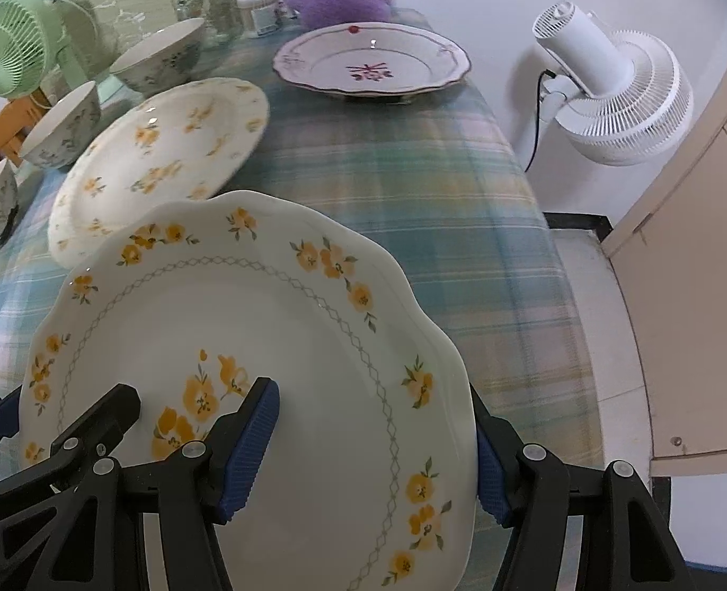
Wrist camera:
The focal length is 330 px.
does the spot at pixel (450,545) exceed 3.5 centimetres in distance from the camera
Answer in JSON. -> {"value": true}
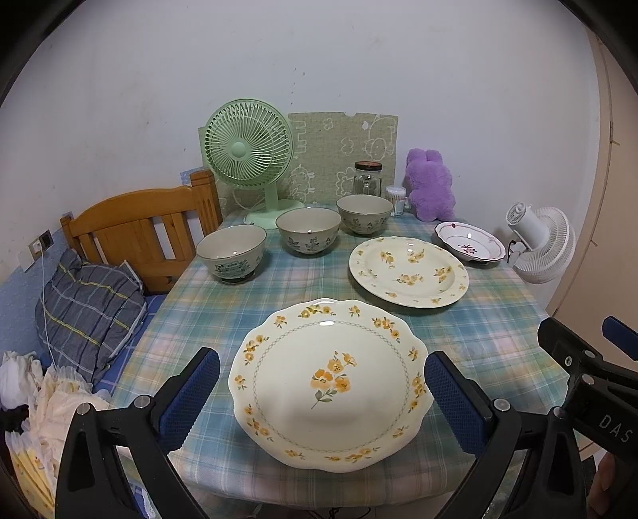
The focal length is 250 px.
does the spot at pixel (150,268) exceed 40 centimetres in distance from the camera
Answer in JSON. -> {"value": true}
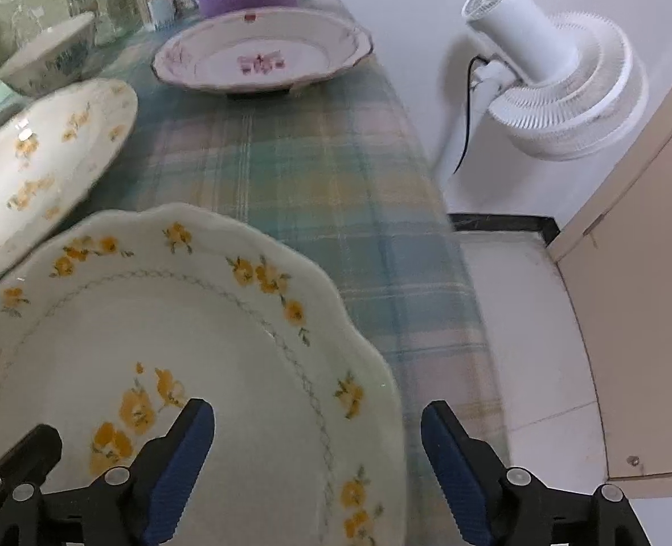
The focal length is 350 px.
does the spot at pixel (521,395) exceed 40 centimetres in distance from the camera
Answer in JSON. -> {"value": true}
